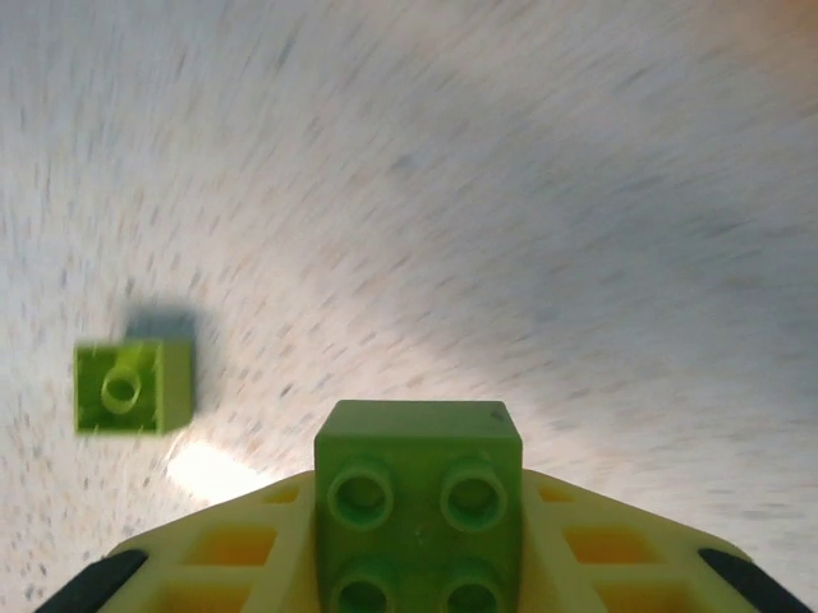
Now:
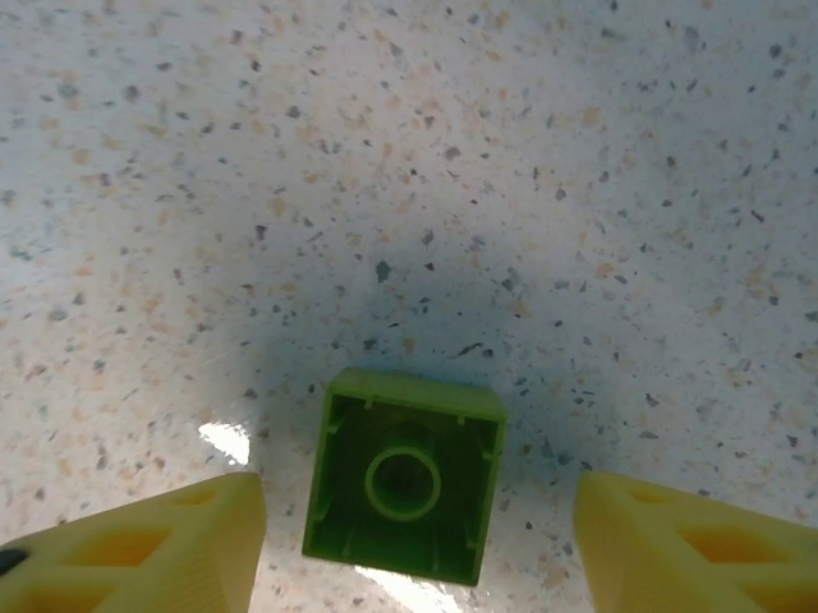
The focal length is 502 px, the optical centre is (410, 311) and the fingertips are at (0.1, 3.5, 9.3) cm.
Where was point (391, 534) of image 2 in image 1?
[122, 422]
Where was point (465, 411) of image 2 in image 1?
[140, 349]
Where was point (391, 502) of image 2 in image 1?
[119, 404]
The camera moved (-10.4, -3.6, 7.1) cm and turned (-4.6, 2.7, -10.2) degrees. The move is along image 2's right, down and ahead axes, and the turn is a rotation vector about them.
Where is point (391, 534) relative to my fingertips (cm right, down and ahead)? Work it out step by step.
Same point in image 1: (122, 422)
Lens distortion: small
Without the rotation = (122, 422) rotated by (4.6, -2.7, 10.2) degrees = (81, 328)
Shift in x = 81 - 391 = -310 px
Pixels from centre = 81 - 410 = -329 px
Depth = (focal length × move right - pixels from centre × move ahead) / shift = (502 × (-10.4) - (-329) × 7.1) / (-310) = (-5220.8 - (-2335.9)) / (-310) = -2884.9 / (-310) = 9.3 cm
Right of the camera = (x - centre x) × depth / focal length = (391 - 410) × 9.3 / 502 = -0.4 cm
Down from the camera = (y - centre y) × depth / focal length = (534 - 311) × 9.3 / 502 = 4.1 cm
Offset = (right, down, depth) - fingertips = (-0.4, 4.1, 9.3) - (0.1, 3.5, 9.3) = (-0.5, 0.6, 0.0) cm
Would the fingertips close on that exact spot? yes
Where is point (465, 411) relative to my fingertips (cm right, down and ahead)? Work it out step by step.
Same point in image 1: (140, 349)
Lens distortion: small
Without the rotation = (140, 349) rotated by (4.6, -2.7, 10.2) degrees = (110, 257)
Shift in x = 110 - 465 = -355 px
Pixels from centre = 110 - 410 = -300 px
Depth = (focal length × move right - pixels from centre × move ahead) / shift = (502 × (-10.4) - (-300) × 7.1) / (-355) = (-5220.8 - (-2130)) / (-355) = -3090.8 / (-355) = 8.7 cm
Right of the camera = (x - centre x) × depth / focal length = (465 - 410) × 8.7 / 502 = 1.0 cm
Down from the camera = (y - centre y) × depth / focal length = (411 - 311) × 8.7 / 502 = 1.7 cm
Offset = (right, down, depth) - fingertips = (1.0, 1.7, 8.7) - (0.1, 3.5, 9.3) = (0.9, -1.8, -0.6) cm
Would the fingertips close on that exact spot? maybe
